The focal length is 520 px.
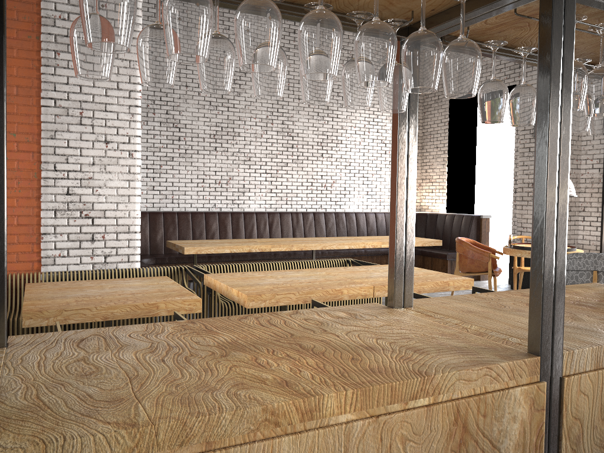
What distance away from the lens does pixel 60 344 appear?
1283 millimetres

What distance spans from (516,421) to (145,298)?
2525mm

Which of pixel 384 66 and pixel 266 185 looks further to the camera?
pixel 266 185

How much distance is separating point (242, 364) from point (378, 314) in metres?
0.64

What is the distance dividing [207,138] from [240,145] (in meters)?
0.60

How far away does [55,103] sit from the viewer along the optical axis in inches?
179

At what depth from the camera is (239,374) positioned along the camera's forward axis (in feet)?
3.57

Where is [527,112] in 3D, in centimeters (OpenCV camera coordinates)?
(78, -36, 181)

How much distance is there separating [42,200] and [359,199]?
21.7 feet

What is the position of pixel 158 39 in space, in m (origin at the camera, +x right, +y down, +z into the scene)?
(-0.34, -0.42, 1.23)

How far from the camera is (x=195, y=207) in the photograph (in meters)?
8.76

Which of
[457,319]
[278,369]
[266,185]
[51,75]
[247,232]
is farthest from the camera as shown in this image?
[266,185]

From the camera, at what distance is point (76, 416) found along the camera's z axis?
2.86 feet

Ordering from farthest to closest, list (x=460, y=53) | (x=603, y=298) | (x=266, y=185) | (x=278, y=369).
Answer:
(x=266, y=185) → (x=603, y=298) → (x=460, y=53) → (x=278, y=369)

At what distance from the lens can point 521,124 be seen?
1.82 meters

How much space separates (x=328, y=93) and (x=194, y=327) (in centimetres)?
75

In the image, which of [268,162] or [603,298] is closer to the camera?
[603,298]

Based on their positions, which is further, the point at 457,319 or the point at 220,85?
the point at 457,319

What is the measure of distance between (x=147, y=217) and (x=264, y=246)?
2136mm

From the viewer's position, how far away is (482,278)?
9.12 m

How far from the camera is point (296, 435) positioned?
3.13ft

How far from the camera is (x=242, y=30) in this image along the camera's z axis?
3.45 feet

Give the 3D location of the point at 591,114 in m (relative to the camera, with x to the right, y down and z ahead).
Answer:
(0.88, -0.31, 1.59)
